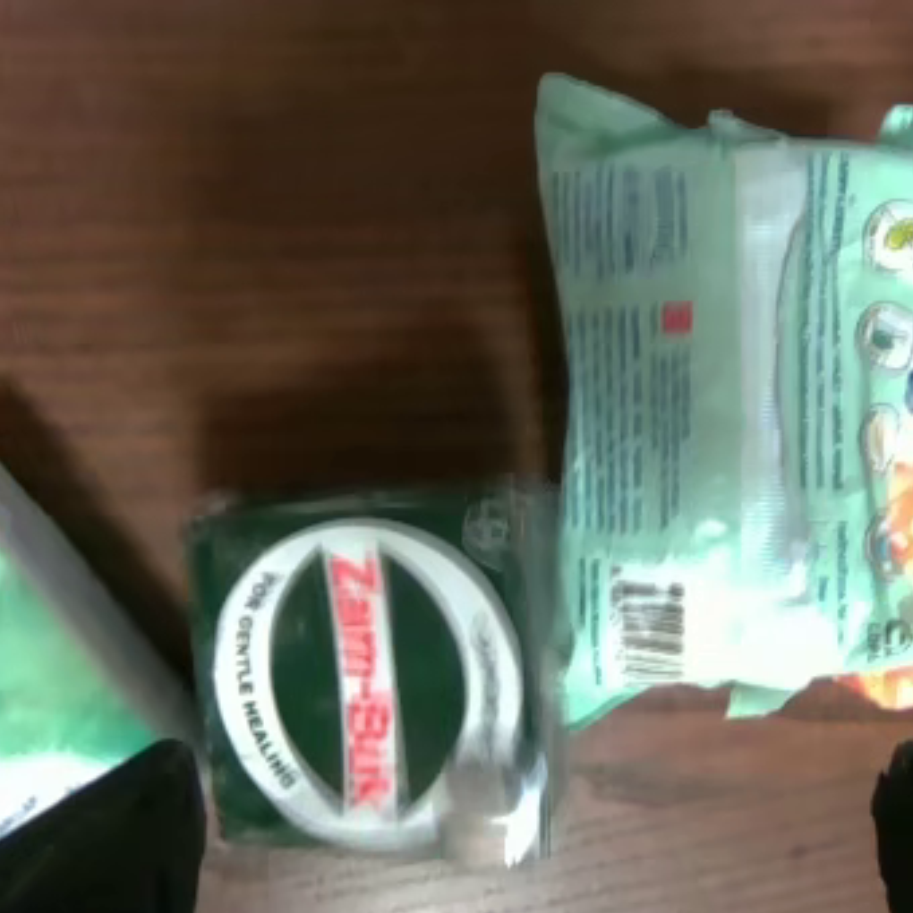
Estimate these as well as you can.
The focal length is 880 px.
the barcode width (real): 0.5 inches
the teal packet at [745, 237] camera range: 5.8 inches
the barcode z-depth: 6.2 inches
